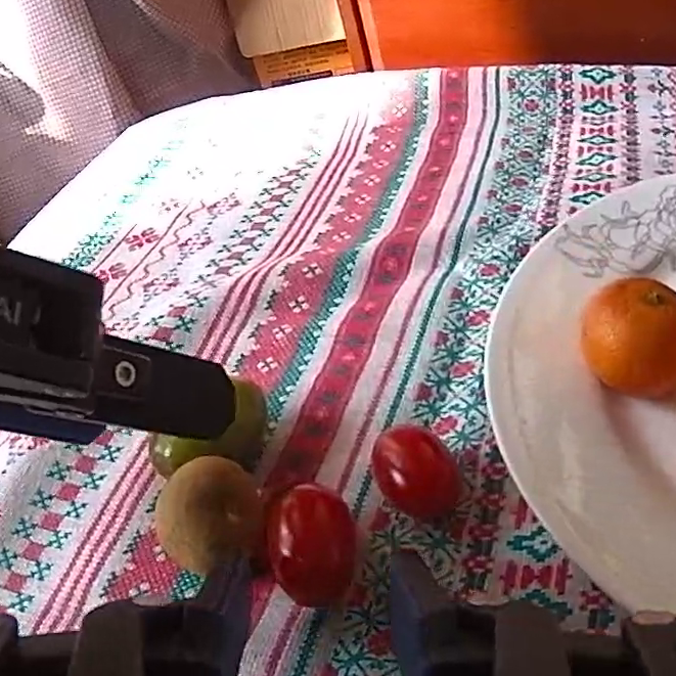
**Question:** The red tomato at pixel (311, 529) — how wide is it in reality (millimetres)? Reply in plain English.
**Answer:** The physical width of the red tomato at pixel (311, 529) comes out to 21 millimetres.

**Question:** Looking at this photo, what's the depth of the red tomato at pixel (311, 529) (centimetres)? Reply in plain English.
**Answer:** The estimated depth of the red tomato at pixel (311, 529) from the camera is 17 centimetres.

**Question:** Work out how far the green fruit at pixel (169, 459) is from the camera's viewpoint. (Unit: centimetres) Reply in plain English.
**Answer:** From where the picture was taken, the green fruit at pixel (169, 459) is about 20 centimetres away.

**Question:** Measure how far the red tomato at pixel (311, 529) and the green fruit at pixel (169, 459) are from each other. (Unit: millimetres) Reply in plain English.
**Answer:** The Euclidean distance from the red tomato at pixel (311, 529) to the green fruit at pixel (169, 459) measures 48 millimetres.

